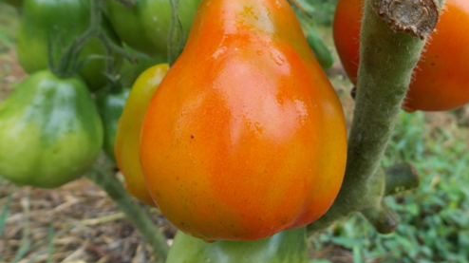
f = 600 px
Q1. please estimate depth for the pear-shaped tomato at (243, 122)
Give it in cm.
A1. 22.3 cm from the camera.

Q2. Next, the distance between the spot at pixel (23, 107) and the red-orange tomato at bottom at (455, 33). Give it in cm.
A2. I get 23.3 cm.

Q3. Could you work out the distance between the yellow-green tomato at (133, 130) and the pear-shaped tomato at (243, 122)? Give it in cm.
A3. 9.6 cm or so.

